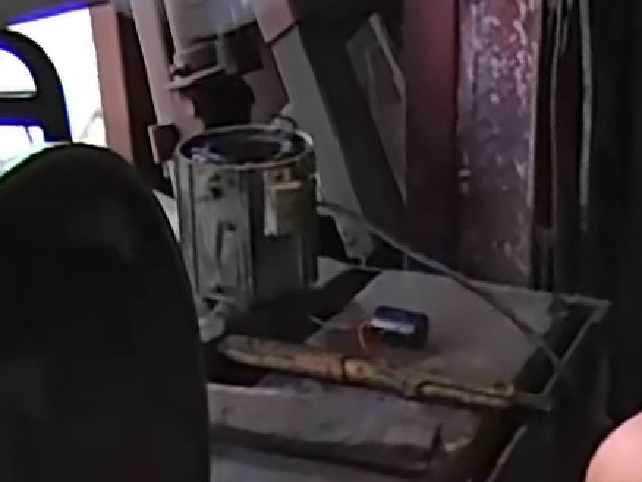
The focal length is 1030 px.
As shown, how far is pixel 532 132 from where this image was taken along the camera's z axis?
3.334ft

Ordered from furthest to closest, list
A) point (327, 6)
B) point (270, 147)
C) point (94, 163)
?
point (327, 6) > point (270, 147) > point (94, 163)

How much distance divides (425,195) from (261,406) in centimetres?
57.4

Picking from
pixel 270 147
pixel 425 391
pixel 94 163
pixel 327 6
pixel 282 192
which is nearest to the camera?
pixel 94 163

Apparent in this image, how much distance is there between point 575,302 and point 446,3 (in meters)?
0.420

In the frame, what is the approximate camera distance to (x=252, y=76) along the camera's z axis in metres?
1.318

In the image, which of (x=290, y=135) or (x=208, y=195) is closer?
(x=208, y=195)

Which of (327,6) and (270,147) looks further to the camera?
(327,6)

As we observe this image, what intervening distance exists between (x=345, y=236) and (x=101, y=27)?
34.7cm

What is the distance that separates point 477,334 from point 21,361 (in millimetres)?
514

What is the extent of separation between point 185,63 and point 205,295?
1.412ft

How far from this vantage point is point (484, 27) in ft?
3.394

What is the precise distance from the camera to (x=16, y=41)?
99.3cm

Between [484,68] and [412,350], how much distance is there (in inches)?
12.94

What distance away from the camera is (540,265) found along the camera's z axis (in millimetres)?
1029

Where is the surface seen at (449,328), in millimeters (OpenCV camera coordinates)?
(110, 75, 900)

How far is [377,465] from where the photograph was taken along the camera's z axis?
0.688 metres

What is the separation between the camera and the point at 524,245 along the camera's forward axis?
1053 millimetres

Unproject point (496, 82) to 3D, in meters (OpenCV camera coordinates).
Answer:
(0.173, -0.158, 1.033)

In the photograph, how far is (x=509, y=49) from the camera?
3.364 ft

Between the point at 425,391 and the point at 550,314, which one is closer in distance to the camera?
the point at 425,391

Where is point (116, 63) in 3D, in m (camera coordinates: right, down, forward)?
(-0.231, -0.201, 1.148)

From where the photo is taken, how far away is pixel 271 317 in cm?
95.2
